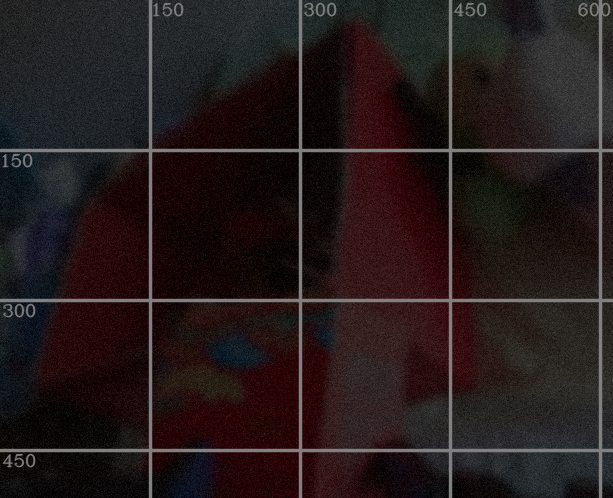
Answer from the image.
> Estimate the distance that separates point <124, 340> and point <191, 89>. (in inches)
about 22 inches
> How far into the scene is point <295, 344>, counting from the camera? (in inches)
about 5 inches
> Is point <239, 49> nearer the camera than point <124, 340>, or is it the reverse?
point <124, 340>
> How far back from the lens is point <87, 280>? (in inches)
about 17 inches
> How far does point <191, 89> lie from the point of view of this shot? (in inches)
about 35 inches
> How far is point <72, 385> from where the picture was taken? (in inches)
about 13 inches
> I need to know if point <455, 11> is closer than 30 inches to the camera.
yes
